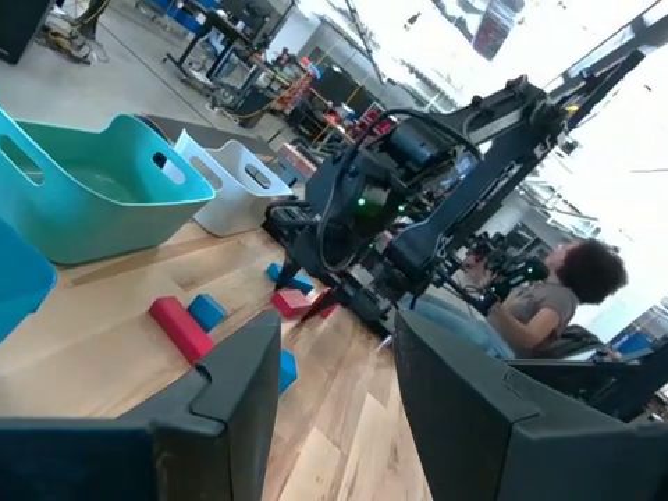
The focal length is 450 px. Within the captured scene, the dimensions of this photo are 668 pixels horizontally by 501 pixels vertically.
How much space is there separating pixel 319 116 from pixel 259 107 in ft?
3.20

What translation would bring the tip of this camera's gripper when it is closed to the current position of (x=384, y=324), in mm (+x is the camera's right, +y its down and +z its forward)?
(78, 101, 629)

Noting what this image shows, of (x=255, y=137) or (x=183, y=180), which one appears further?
(x=255, y=137)

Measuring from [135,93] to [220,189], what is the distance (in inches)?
156.32

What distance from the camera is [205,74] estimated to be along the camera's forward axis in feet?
17.79

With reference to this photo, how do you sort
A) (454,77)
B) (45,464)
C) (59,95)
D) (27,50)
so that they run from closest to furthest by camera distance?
(45,464) → (59,95) → (27,50) → (454,77)

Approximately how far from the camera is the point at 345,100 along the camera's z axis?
15.373ft

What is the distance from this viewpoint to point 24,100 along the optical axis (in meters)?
2.43

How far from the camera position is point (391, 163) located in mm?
490

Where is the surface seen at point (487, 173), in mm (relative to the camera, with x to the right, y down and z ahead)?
(231, -117, 701)

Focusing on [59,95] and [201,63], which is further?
[201,63]

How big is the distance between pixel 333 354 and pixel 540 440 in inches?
20.58

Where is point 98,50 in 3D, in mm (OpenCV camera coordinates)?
(-2244, -1899, 4127)

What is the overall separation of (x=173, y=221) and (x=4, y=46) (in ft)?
10.80

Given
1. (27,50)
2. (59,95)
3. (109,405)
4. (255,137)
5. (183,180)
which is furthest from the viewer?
(255,137)

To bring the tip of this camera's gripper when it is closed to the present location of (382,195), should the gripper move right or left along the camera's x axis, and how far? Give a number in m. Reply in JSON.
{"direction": "right", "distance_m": 0.048}

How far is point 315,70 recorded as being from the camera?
15.413 feet

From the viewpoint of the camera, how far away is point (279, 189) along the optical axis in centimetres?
74.4

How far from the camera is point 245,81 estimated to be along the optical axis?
16.454ft

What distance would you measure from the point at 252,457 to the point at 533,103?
70.7 centimetres

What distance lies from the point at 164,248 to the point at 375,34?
4639 mm

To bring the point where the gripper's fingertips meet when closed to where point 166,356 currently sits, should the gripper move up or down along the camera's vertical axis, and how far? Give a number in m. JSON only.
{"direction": "down", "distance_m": 0.064}

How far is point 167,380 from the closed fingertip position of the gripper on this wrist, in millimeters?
264

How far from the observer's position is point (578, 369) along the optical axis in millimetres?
708

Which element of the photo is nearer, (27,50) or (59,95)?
(59,95)

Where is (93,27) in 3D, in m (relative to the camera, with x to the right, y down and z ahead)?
(-2.312, -2.150, 4.174)

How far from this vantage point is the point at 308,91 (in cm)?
473.0
